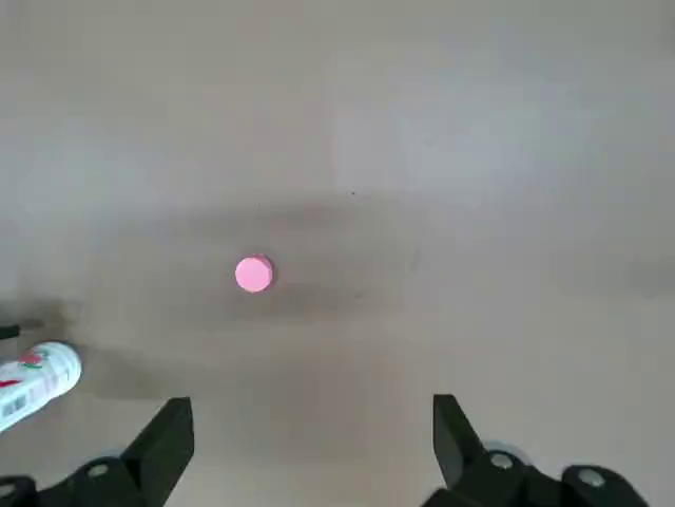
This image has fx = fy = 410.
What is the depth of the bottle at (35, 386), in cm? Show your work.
Physical span ≈ 5.8 cm
Edges: (19, 359), (45, 404)
Apparent span = √((45 - 19)² + (404 - 359)²) = 52 px
Distance = focal length · physical span / apparent span = 410 · 5.8 / 52 = 45.7 cm
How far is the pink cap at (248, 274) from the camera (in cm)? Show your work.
Physical span ≈ 4.2 cm
Edges: (235, 274), (272, 274)
Apparent span = 272 - 235 = 37 px
Distance = focal length · physical span / apparent span = 410 · 4.2 / 37 = 46.5 cm
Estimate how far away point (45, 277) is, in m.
0.49
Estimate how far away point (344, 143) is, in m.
0.42
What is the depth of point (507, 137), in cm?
40.6
